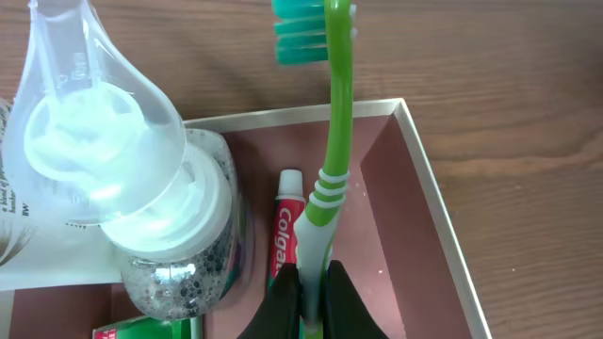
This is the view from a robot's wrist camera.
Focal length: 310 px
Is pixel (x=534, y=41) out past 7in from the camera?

yes

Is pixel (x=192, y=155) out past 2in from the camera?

yes

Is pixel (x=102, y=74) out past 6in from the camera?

no

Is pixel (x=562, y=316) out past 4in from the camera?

yes

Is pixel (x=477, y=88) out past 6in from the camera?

yes

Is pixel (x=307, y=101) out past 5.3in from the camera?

yes

